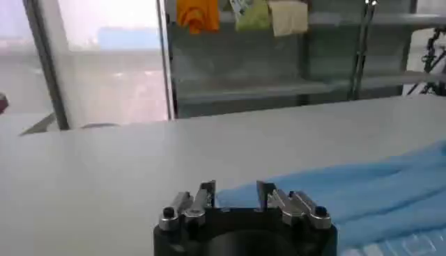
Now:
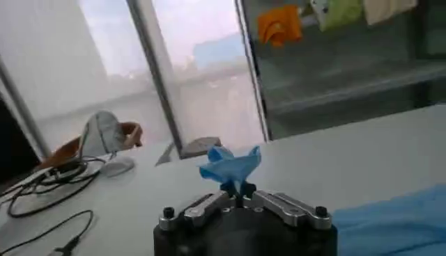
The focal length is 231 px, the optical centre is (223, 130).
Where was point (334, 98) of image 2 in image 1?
[240, 96]
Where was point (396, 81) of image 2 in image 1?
[289, 90]
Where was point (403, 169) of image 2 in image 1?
[298, 145]
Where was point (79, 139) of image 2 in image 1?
out of view
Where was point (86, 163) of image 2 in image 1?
out of view
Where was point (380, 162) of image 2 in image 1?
[281, 140]
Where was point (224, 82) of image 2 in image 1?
[132, 65]
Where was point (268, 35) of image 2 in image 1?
[187, 19]
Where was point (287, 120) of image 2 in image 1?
[194, 114]
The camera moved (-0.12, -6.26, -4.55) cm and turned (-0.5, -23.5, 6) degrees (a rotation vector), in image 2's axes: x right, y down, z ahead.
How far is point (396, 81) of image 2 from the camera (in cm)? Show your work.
Match in image 1: (289, 90)
Lens distortion: small
Corrected for the turn = (289, 90) rotated by (0.5, 23.5, -6) degrees = (407, 64)
Shift in y = 64 - 81 = -17 px
Pixels from centre = 64 - 130 = -66 px
Depth = (focal length · move down - pixels from centre · move ahead) / shift = (231 · (-6.26) - (-66) · (-4.55)) / (-17) = (-1446.06 - 300.3) / (-17) = -1746.36 / (-17) = 102.7 cm
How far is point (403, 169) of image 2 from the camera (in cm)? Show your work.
Match in image 1: (298, 145)
Lens distortion: small
Corrected for the turn = (298, 145) rotated by (0.5, 23.5, -6) degrees = (429, 131)
Shift in y = 131 - 169 = -38 px
Pixels from centre = 131 - 130 = 1 px
Depth = (focal length · move down - pixels from centre · move ahead) / shift = (231 · (-6.26) - 1 · (-4.55)) / (-38) = (-1446.06 - (-4.55)) / (-38) = -1441.51 / (-38) = 37.9 cm
